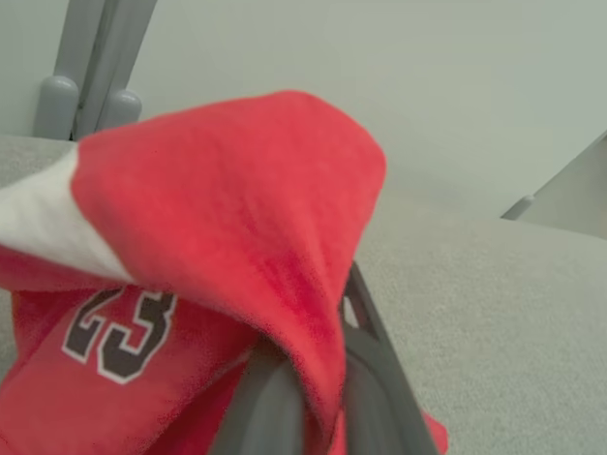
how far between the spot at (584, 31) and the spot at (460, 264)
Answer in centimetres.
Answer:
55.1 cm
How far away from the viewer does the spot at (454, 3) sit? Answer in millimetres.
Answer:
631 mm
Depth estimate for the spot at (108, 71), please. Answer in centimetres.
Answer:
55.1 cm
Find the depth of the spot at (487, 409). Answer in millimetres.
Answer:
330 mm
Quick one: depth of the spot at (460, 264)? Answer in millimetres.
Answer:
457 mm
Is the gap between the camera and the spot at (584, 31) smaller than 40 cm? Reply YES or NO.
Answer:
NO
